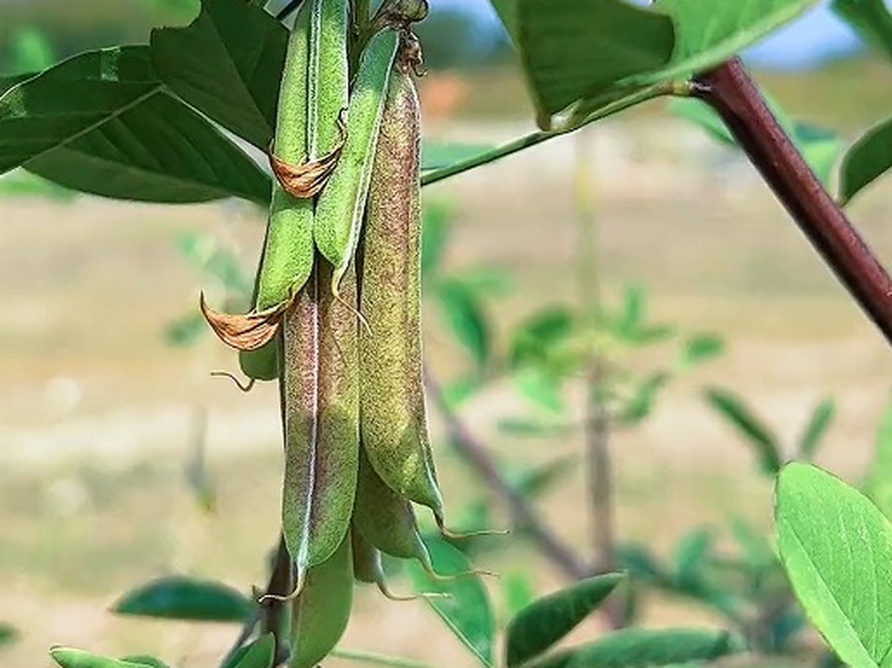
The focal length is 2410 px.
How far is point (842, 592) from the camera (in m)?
0.233
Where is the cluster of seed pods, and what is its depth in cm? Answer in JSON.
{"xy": [345, 298], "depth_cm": 22.6}
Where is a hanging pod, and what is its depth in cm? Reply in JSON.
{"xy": [395, 305], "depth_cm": 22.5}
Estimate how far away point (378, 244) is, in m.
0.227
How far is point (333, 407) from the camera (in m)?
0.223
